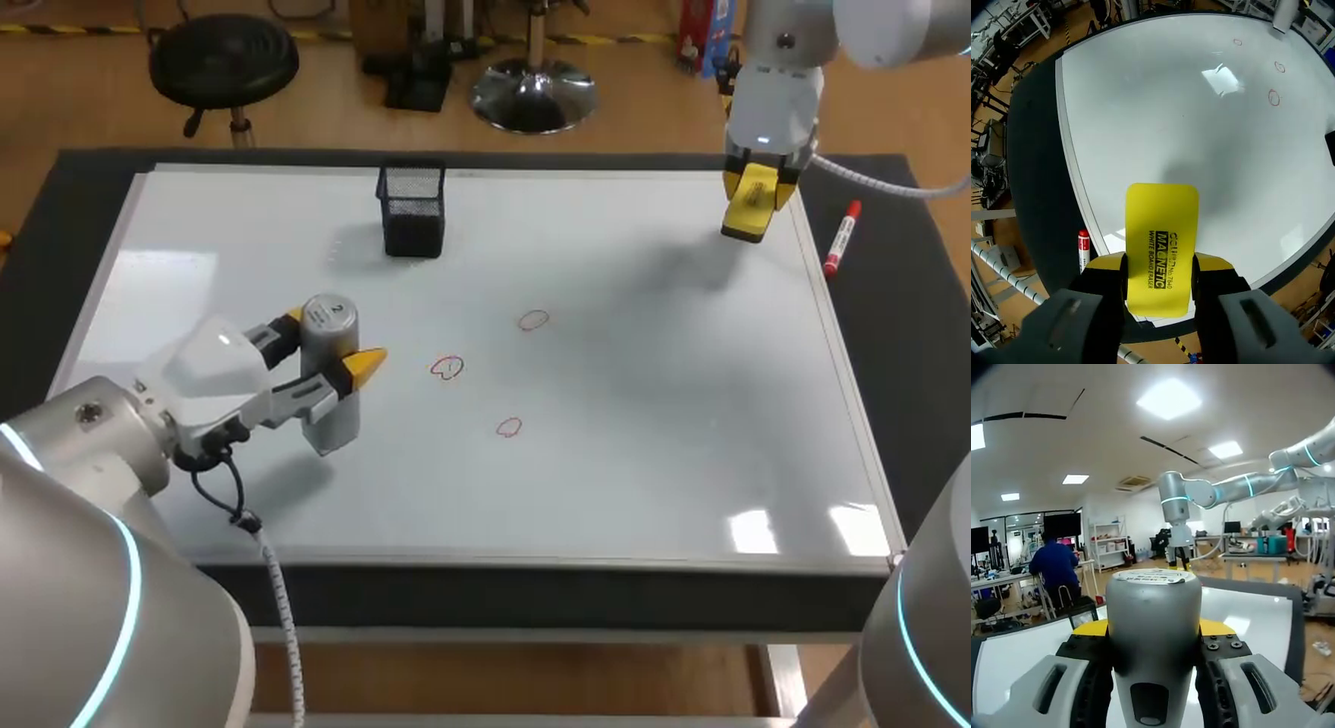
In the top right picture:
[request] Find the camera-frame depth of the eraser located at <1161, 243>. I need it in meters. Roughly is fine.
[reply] 0.09 m
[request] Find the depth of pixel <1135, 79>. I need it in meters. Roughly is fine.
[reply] 0.21 m
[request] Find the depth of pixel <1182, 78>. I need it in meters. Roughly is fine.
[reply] 0.21 m
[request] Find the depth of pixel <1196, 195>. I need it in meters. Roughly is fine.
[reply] 0.10 m
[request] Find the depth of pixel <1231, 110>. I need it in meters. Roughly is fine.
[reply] 0.20 m
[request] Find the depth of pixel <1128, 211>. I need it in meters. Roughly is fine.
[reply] 0.10 m
